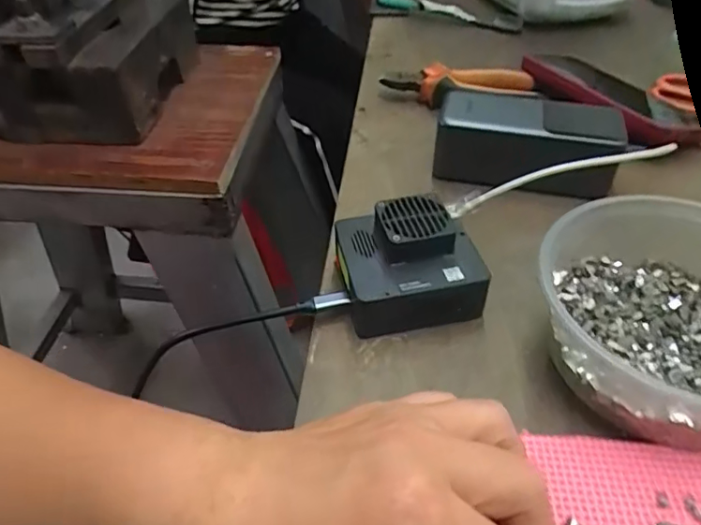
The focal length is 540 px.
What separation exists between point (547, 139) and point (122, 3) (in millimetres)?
455

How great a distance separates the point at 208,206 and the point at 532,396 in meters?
0.34

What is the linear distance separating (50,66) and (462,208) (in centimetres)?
39.1

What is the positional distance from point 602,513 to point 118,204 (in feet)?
1.54

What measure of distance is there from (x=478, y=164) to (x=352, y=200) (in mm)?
103

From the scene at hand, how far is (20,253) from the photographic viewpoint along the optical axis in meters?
1.03

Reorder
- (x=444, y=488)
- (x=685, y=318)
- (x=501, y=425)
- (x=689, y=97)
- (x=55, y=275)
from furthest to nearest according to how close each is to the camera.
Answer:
(x=55, y=275), (x=689, y=97), (x=685, y=318), (x=501, y=425), (x=444, y=488)

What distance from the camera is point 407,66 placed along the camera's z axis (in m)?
0.61

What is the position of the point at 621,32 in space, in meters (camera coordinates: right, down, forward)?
(0.329, -0.279, 0.658)

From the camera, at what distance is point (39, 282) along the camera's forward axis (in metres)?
1.08

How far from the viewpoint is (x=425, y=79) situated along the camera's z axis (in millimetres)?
509

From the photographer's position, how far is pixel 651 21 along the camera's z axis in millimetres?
653

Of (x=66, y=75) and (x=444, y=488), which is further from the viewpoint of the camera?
(x=66, y=75)

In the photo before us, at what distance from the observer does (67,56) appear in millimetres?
473

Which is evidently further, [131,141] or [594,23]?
[594,23]

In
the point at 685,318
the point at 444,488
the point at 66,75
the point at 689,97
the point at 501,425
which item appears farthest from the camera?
the point at 689,97

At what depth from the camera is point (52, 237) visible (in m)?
1.00

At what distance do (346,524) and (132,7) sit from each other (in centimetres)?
57.0

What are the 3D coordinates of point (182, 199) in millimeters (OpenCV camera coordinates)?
(-157, -59, 508)

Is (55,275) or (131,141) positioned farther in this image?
(55,275)

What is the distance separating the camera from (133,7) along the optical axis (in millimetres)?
557

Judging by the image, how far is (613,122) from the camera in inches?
15.55

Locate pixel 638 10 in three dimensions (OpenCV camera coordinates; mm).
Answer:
(347, -304, 655)
